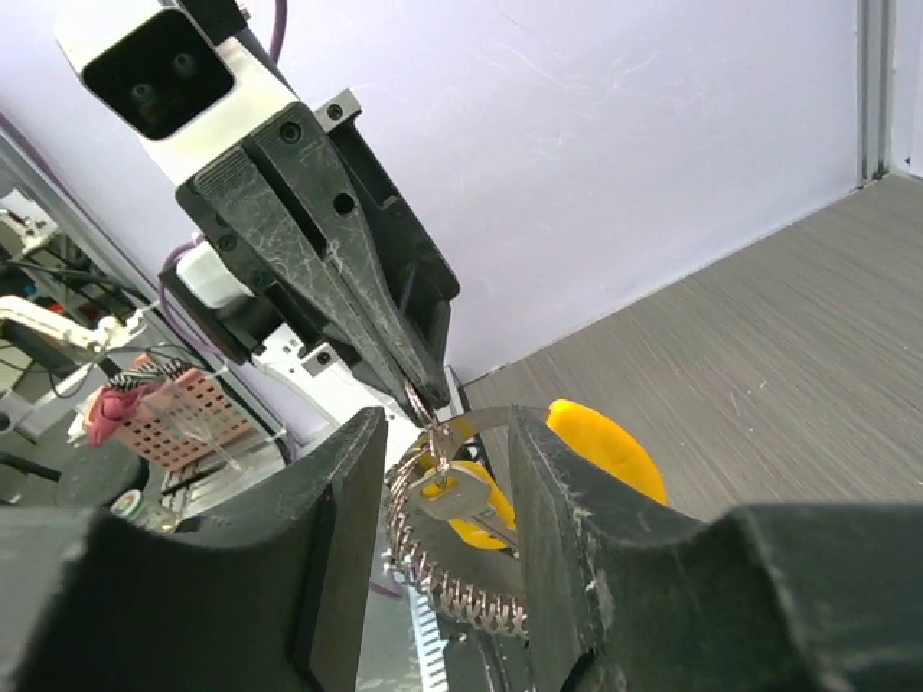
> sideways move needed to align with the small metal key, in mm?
Right by 5 mm.
